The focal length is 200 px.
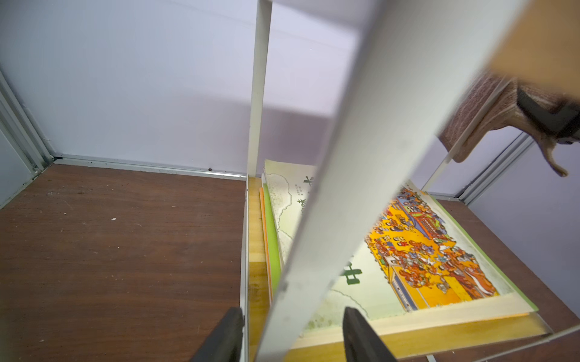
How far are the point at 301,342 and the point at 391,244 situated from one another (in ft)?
0.428

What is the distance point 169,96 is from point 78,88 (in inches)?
6.18

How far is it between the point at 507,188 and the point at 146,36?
3.071ft

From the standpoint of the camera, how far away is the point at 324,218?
0.124 ft

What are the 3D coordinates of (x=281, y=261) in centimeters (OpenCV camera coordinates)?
(-0.7, 5.6, 16.6)

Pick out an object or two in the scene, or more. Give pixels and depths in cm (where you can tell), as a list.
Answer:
- picture book (423, 250): 21.1 cm
- cloth (470, 112)

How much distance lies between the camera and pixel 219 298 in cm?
30.1

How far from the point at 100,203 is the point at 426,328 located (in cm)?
51.2

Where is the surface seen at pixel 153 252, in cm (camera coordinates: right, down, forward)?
(-22.3, 9.6, 33.1)

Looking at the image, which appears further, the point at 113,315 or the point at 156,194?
the point at 156,194

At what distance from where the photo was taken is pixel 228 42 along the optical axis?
14.29 inches

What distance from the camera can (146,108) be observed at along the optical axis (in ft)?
1.359

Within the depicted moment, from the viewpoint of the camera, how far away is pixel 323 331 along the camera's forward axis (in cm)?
13.9

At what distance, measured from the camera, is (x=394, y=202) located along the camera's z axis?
10.35 inches

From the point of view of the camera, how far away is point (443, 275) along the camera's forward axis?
0.638 feet

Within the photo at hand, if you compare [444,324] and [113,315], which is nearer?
[444,324]

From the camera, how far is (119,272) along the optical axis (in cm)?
29.9

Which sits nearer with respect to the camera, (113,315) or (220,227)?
(113,315)
